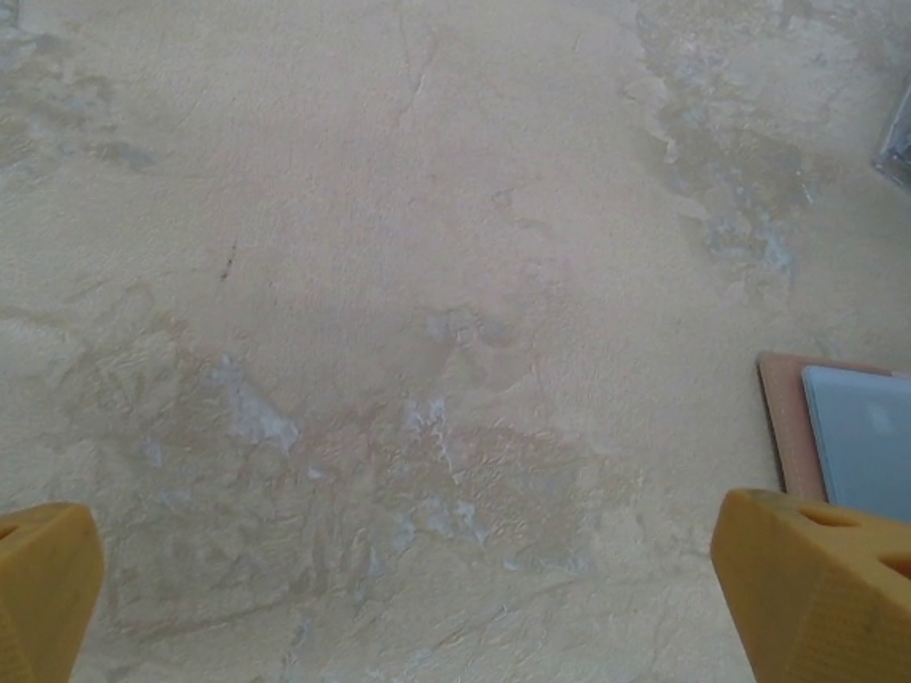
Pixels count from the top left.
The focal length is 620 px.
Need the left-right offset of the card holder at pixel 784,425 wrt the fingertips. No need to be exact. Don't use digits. fourteen centimetres right
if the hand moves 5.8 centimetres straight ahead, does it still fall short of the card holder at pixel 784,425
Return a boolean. true
